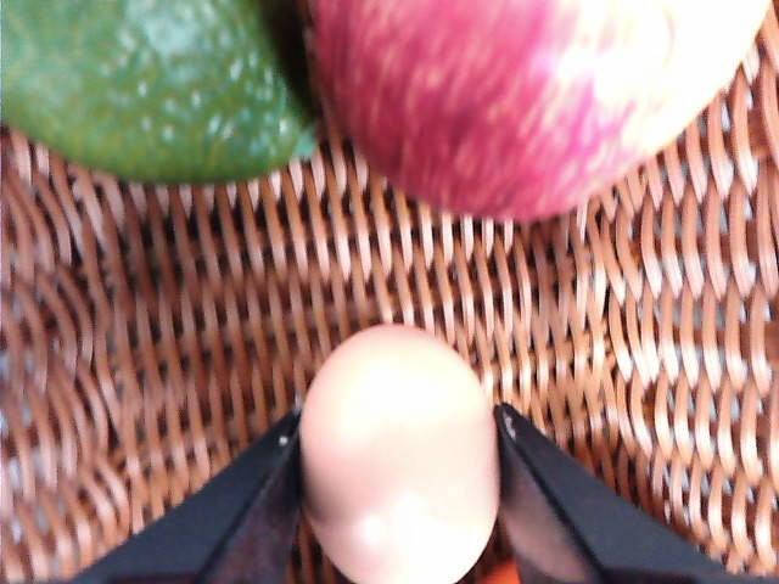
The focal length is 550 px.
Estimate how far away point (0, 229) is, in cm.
11.4
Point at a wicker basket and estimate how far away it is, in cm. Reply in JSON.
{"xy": [174, 315], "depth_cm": 13.4}
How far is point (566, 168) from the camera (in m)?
0.08
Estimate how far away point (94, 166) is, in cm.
9.4
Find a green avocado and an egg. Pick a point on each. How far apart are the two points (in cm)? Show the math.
Green avocado: at (144, 90), depth ≈ 8.6 cm
Egg: at (398, 437), depth ≈ 10.2 cm
Difference in the image plane ≈ 7.0 cm
Depth difference = 10.2 - 8.6 = 1.6 cm
Distance = sqrt(difference in the image plane^2 + depth difference^2) = sqrt(7.0^2 + 1.6^2) = 7.2 cm
